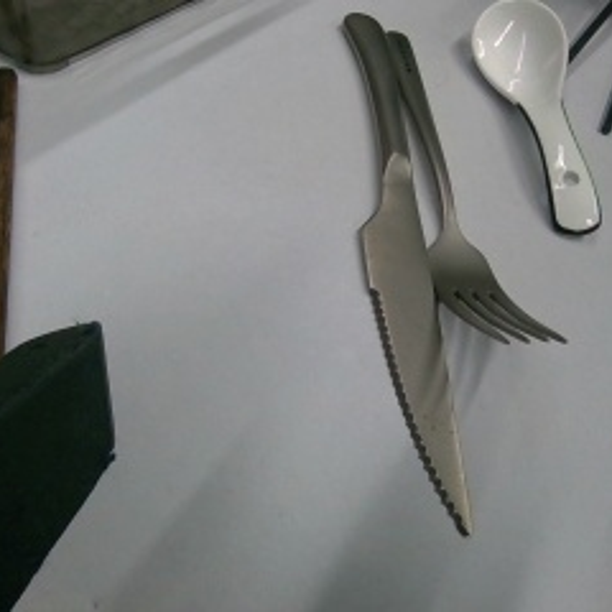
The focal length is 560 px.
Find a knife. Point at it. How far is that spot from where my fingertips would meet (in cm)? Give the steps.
Where the fingertips would meet: pixel (376, 343), depth ≈ 11.4 cm
Knife: pixel (393, 246), depth ≈ 18.0 cm
Ahead = object depth − fingertip depth = 18.0 − 11.4 = 6.6 cm
Right of the fingertips ≈ 1.1 cm
Down from the fingertips ≈ -2.7 cm
Straight-line distance = √(ahead² + right² + down²) = √(6.6² + 1.1² + (-2.7)²) = 7.2 cm
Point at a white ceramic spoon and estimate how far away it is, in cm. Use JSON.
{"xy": [518, 34], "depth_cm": 25.5}
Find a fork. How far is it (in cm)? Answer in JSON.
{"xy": [470, 291], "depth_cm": 17.4}
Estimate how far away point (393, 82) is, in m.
0.234
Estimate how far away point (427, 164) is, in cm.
21.0
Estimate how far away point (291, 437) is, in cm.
13.8
